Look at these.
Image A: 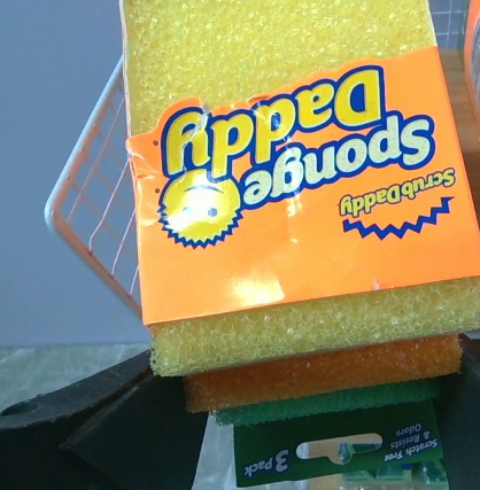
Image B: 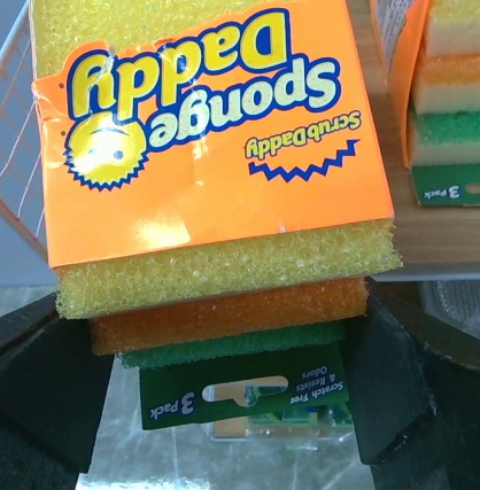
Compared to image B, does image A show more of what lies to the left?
yes
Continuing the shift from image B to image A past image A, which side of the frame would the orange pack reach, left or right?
right
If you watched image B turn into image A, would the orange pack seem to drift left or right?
right
